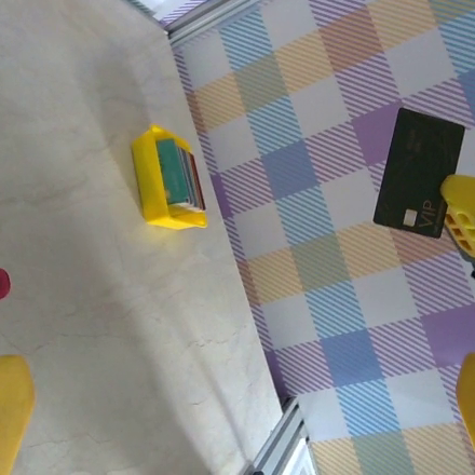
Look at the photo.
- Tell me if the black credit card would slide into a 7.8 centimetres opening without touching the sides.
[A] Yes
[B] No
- A
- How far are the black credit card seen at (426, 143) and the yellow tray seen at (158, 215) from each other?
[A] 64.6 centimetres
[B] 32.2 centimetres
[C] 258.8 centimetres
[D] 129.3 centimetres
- B
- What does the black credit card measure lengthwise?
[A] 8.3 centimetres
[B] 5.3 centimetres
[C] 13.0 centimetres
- A
